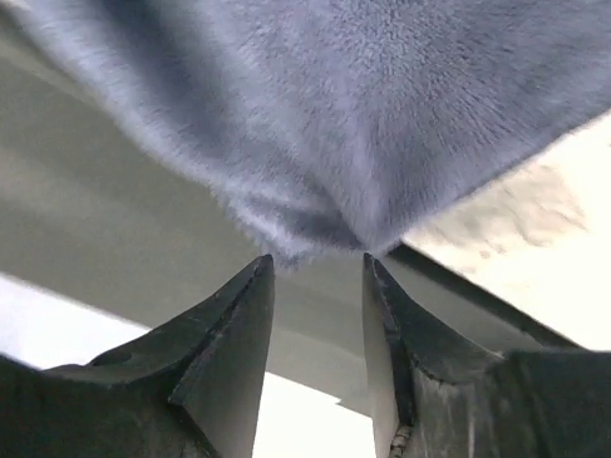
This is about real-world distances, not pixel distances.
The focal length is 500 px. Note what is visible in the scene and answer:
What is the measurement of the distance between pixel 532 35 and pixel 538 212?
0.062 m

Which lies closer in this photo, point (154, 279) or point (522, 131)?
point (522, 131)

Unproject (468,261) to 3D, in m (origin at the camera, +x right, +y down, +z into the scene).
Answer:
(0.059, 0.012, 0.176)

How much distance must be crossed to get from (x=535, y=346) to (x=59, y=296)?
0.709 feet

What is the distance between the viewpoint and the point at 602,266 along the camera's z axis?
168 millimetres

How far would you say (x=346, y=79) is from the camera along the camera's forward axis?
0.408ft

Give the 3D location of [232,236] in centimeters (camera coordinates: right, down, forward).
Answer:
(-2.6, 0.3, 17.9)

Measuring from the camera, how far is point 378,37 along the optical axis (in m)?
0.115

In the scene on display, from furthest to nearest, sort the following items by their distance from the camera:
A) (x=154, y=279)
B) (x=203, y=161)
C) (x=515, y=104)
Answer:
(x=154, y=279), (x=203, y=161), (x=515, y=104)

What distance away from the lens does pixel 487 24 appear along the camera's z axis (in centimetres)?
10.9

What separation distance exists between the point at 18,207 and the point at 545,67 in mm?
178

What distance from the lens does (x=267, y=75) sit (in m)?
0.126

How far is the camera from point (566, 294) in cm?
18.3

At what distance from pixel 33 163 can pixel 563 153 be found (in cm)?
16.3

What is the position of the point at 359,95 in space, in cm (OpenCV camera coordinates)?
(1.4, -3.5, 12.7)

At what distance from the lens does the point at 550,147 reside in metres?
0.130

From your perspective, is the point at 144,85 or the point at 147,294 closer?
the point at 144,85

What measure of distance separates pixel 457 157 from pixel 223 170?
0.221 feet

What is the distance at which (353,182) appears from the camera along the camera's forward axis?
0.477 ft

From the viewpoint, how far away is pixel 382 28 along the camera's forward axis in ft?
0.371

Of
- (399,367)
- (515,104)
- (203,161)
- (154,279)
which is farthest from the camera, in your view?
(154,279)

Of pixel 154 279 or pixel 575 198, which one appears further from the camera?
pixel 154 279

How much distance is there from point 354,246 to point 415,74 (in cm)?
6.3
